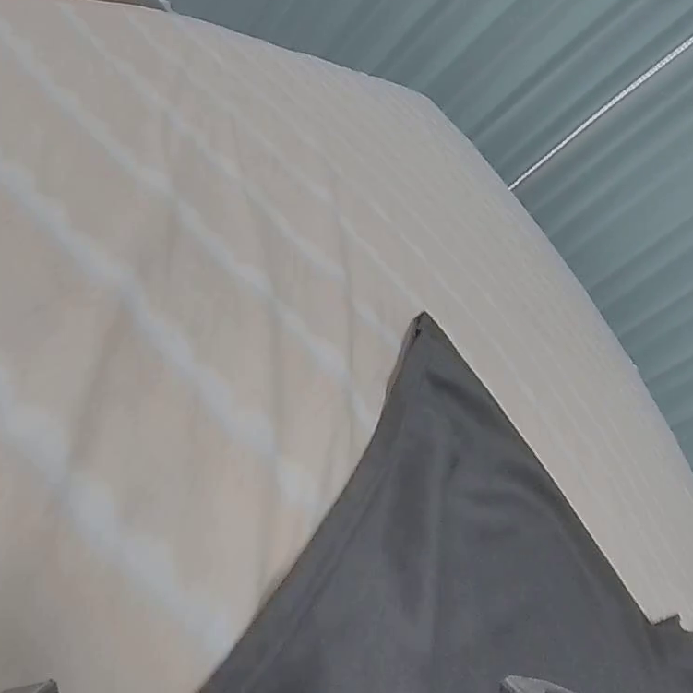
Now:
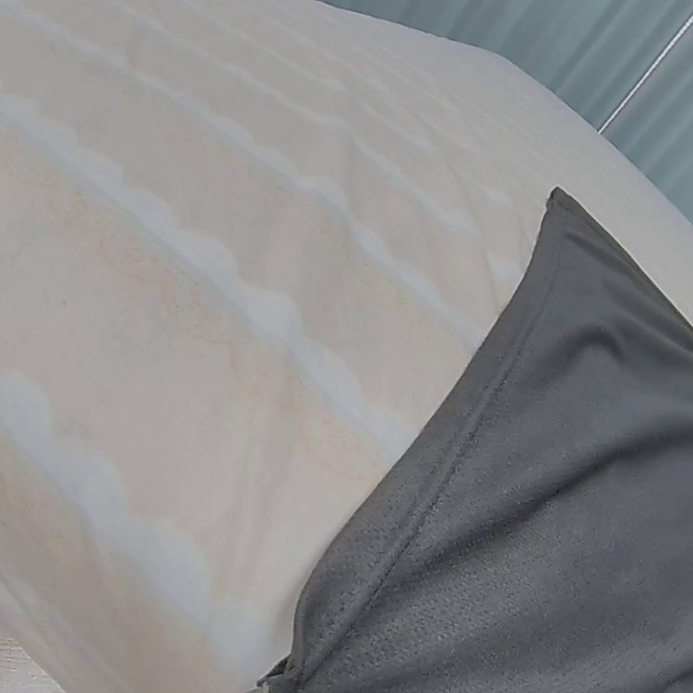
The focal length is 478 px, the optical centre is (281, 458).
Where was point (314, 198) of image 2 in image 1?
[23, 451]
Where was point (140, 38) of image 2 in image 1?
out of view
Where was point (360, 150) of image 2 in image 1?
[138, 318]
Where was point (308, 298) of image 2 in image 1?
out of view
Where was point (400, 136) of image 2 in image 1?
[219, 267]
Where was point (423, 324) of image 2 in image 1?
[133, 643]
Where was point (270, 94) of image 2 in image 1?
[42, 222]
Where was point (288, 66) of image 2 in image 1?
[100, 154]
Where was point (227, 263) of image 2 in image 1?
out of view
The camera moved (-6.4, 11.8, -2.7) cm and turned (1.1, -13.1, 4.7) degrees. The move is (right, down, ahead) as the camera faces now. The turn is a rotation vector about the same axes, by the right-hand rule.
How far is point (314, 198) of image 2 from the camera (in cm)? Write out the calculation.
Match in image 1: (23, 451)
Lens distortion: too large to triangulate
Depth by eye: about 19.1 cm
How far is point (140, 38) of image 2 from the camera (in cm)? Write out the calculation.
Match in image 1: out of view, so can't triangulate
Depth by eye: about 22.9 cm
